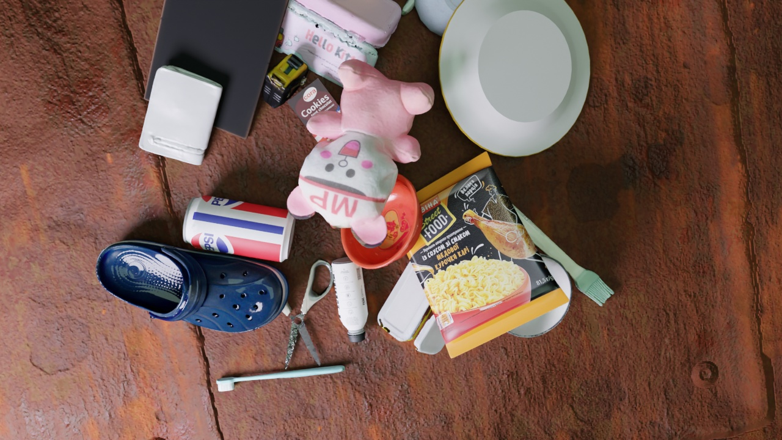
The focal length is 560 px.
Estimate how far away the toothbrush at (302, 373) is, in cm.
79.2
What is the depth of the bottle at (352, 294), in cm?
77.3
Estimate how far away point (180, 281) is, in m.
0.680
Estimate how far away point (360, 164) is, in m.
0.653
